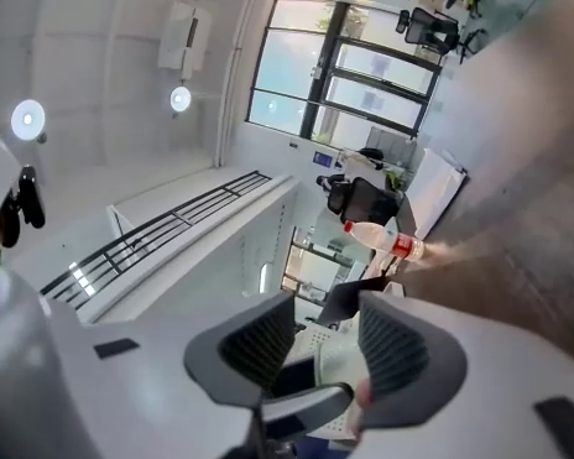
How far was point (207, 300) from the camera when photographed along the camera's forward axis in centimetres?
320.8

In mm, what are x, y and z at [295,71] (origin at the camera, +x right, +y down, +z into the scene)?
(18, -3614, 3413)

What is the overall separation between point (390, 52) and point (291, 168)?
11.430 ft

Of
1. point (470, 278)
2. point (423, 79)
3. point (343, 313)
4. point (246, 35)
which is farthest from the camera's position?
point (246, 35)

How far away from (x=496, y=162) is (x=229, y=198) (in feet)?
12.987

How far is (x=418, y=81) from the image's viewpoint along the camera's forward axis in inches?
95.23

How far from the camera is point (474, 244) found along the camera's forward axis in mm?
224

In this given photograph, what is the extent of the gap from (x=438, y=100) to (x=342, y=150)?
2.125 metres

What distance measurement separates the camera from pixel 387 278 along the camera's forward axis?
0.599 metres

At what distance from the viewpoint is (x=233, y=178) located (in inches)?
178.53

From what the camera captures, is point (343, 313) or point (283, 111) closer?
point (343, 313)

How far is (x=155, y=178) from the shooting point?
3846mm

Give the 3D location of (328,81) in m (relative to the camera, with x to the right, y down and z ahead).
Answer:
(0.780, -3.246, 3.241)

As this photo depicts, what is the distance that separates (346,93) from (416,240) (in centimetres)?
417.2

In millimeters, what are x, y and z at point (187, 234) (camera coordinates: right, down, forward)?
(-1313, 89, 2436)

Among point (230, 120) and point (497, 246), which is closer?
point (497, 246)

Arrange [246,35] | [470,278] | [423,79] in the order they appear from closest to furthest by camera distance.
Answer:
[470,278]
[423,79]
[246,35]

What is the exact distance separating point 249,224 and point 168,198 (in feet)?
6.295

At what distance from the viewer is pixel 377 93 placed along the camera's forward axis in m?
2.936

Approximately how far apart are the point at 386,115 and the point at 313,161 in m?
1.947

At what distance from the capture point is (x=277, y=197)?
3693 mm

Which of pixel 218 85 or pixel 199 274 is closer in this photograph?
pixel 199 274

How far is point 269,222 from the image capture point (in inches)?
174.85
